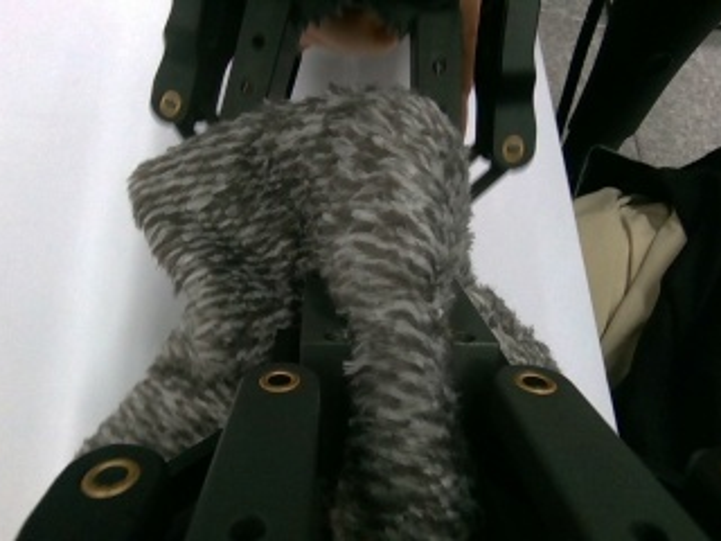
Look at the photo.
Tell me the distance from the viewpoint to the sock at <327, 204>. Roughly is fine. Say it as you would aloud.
Nine centimetres

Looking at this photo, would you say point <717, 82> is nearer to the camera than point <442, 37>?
Nope

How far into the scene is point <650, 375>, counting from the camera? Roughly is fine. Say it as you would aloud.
Twenty-seven centimetres

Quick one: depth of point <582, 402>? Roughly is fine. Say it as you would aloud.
Seven centimetres

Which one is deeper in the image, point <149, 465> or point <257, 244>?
Point <257, 244>

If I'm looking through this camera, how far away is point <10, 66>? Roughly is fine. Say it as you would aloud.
Twenty-one centimetres

